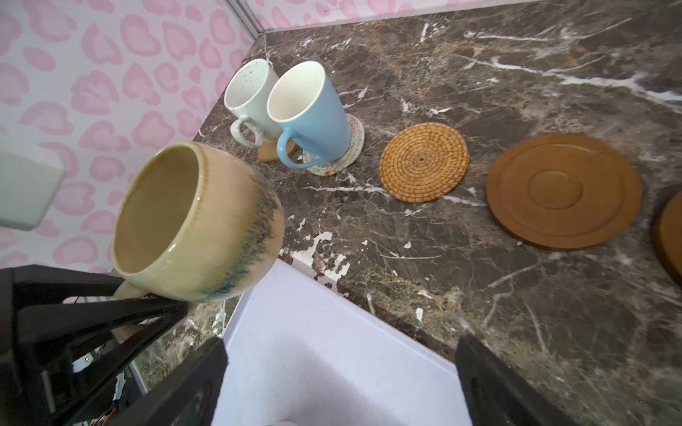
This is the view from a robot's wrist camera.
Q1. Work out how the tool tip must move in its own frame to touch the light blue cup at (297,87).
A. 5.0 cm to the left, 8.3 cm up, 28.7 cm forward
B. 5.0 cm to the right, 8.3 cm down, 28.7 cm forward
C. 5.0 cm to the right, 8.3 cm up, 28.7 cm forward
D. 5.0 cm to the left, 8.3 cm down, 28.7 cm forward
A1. A. 5.0 cm to the left, 8.3 cm up, 28.7 cm forward

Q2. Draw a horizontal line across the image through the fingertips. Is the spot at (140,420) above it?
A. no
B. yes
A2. A. no

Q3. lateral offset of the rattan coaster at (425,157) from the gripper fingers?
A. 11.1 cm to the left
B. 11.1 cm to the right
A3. B. 11.1 cm to the right

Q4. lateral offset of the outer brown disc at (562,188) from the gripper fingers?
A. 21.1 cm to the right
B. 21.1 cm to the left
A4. A. 21.1 cm to the right

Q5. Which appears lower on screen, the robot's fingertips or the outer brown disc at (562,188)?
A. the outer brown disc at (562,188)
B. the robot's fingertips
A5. B. the robot's fingertips

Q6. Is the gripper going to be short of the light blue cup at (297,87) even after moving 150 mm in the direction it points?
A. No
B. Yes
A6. B. Yes

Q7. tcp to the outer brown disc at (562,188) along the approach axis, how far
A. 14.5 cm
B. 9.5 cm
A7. A. 14.5 cm

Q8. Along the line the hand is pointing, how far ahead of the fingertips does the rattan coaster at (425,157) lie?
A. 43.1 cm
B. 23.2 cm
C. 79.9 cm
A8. B. 23.2 cm

